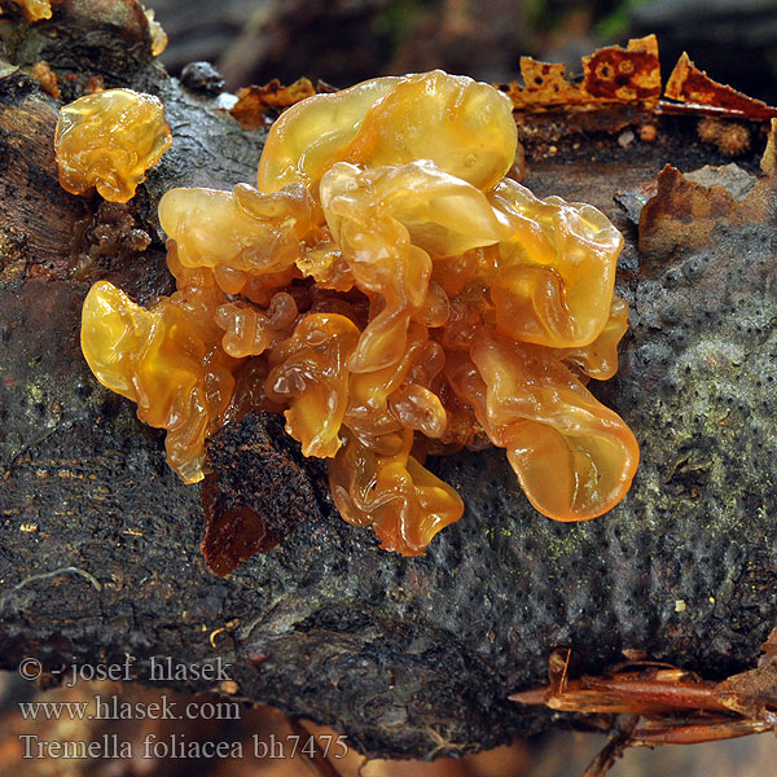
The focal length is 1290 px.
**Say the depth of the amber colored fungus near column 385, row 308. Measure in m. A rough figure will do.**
In camera coordinates, the amber colored fungus near column 385, row 308 has a depth of 0.11 metres.

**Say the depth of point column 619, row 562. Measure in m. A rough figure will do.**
In camera coordinates, point column 619, row 562 has a depth of 0.12 metres.

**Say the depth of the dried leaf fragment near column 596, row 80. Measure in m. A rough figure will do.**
In camera coordinates, the dried leaf fragment near column 596, row 80 has a depth of 0.14 metres.

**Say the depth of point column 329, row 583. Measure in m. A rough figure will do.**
In camera coordinates, point column 329, row 583 has a depth of 0.12 metres.

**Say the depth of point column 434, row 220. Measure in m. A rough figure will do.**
In camera coordinates, point column 434, row 220 has a depth of 0.11 metres.

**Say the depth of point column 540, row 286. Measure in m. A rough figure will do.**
In camera coordinates, point column 540, row 286 has a depth of 0.11 metres.

